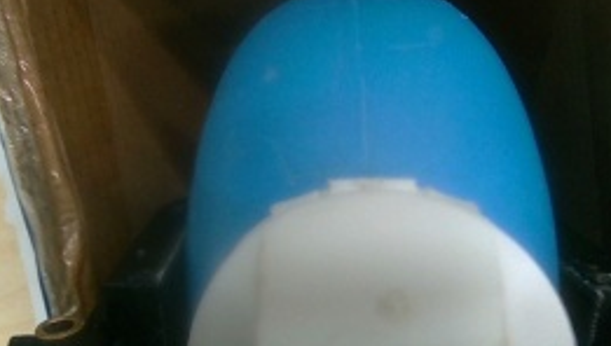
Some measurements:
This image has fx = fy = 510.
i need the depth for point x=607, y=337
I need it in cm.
7.1 cm
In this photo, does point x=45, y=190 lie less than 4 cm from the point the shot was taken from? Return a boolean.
False
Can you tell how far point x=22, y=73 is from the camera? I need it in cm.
7.6 cm
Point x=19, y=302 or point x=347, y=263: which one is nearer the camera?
Point x=347, y=263
